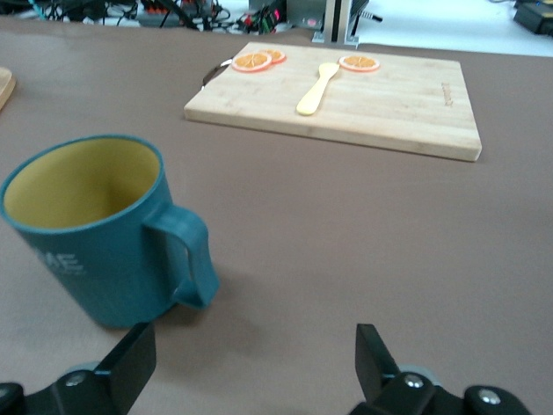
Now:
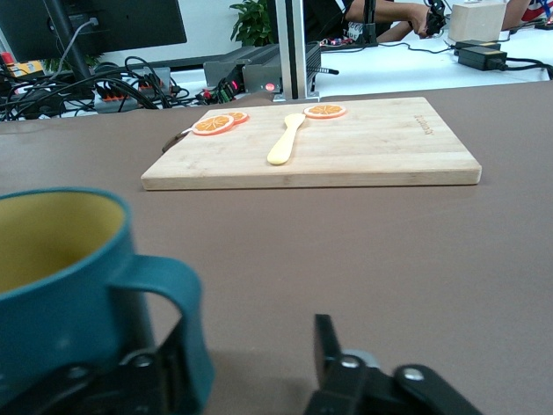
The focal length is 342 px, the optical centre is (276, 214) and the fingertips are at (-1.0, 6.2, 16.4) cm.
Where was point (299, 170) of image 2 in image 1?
[323, 123]
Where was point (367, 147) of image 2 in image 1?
[387, 110]
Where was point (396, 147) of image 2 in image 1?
[414, 114]
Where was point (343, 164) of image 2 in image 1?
[362, 124]
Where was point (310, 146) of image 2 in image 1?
[337, 100]
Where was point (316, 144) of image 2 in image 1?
[343, 99]
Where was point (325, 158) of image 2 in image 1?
[348, 115]
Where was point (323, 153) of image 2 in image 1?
[347, 110]
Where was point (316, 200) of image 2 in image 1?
[333, 153]
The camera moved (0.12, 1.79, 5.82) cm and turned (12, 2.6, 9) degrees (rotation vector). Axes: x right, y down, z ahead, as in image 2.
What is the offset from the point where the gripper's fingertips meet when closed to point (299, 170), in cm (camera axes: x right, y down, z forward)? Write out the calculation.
In image 1: (323, 123)
Lens distortion: small
Without the rotation = (323, 123) rotated by (-12, -2.6, -9) degrees = (297, 192)
Shift in y = 192 - 170 = 22 px
Pixels from centre = 192 - 214 = -22 px
Depth = (focal length * move down - pixels from centre * move ahead) / shift = (342 * 1.79 - (-22) * 5.82) / 22 = (612.18 - (-128.04)) / 22 = 740.22 / 22 = 33.6 cm
Right of the camera = (x - centre x) * depth / focal length = (299 - 276) * 33.6 / 342 = 2.3 cm
Down from the camera = (y - centre y) * depth / focal length = (170 - 214) * 33.6 / 342 = -4.3 cm
From the fingertips = (right, down, depth) - fingertips = (2.3, -4.3, 33.6) - (-1.0, 6.2, 16.4) = (3.3, -10.5, 17.2) cm
If I closed now, would that point be between the fingertips? no
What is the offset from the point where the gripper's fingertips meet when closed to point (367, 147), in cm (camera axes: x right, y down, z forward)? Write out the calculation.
In image 1: (387, 110)
Lens distortion: small
Without the rotation = (387, 110) rotated by (-12, -2.6, -9) degrees = (355, 171)
Shift in y = 171 - 147 = 24 px
Pixels from centre = 171 - 214 = -43 px
Depth = (focal length * move down - pixels from centre * move ahead) / shift = (342 * 1.79 - (-43) * 5.82) / 24 = (612.18 - (-250.26)) / 24 = 862.44 / 24 = 35.9 cm
Right of the camera = (x - centre x) * depth / focal length = (367 - 276) * 35.9 / 342 = 9.6 cm
Down from the camera = (y - centre y) * depth / focal length = (147 - 214) * 35.9 / 342 = -7.0 cm
From the fingertips = (right, down, depth) - fingertips = (9.6, -7.0, 35.9) - (-1.0, 6.2, 16.4) = (10.6, -13.2, 19.5) cm
If I closed now, would that point be between the fingertips? no
